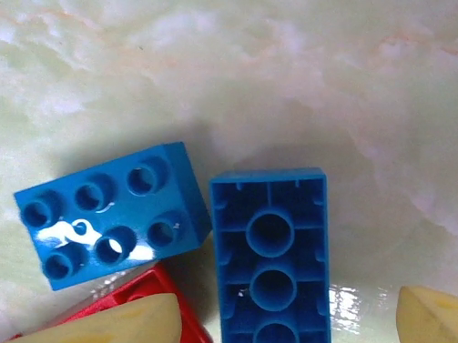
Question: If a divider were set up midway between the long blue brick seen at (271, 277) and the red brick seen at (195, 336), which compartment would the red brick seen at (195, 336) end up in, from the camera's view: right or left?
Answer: Left.

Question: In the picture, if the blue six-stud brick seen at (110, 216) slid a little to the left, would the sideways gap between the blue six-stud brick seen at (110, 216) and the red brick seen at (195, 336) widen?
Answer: Yes.

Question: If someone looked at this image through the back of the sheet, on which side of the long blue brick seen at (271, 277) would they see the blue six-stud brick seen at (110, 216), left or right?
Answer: Right.

